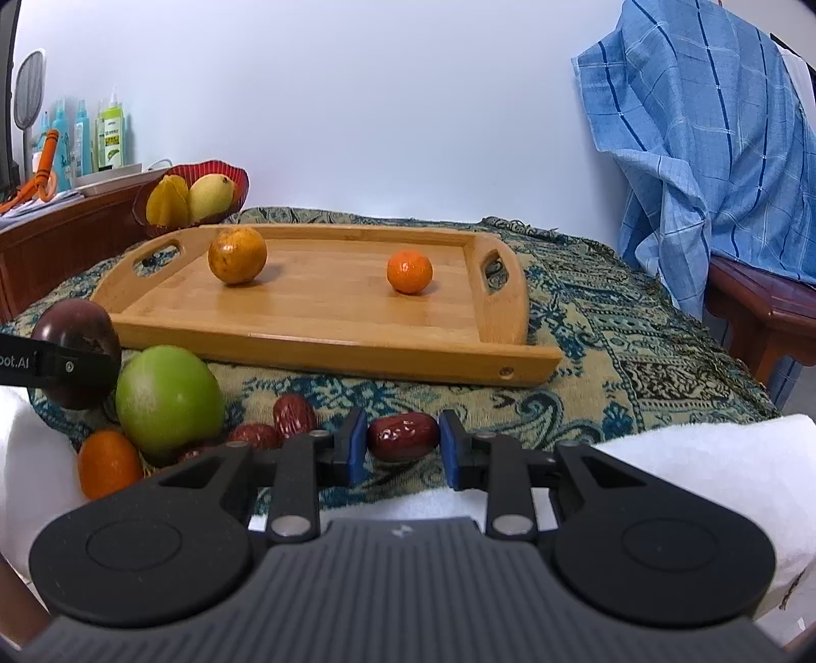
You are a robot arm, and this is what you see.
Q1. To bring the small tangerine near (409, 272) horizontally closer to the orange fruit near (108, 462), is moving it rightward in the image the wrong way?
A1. yes

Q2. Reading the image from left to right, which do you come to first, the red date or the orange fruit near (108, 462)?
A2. the orange fruit

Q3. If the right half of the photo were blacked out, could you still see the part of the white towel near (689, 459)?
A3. no

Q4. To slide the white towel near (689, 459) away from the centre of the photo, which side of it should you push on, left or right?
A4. left

